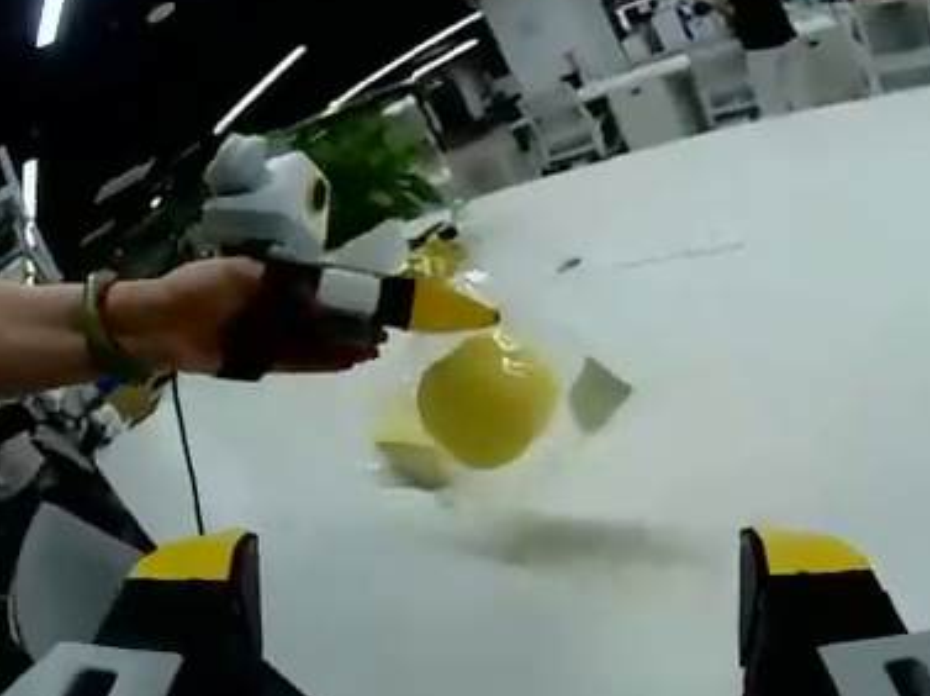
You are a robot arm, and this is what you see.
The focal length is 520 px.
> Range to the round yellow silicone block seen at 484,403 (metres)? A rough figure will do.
I'd estimate 0.29 m.
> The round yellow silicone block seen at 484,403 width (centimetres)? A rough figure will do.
8 cm, roughly.
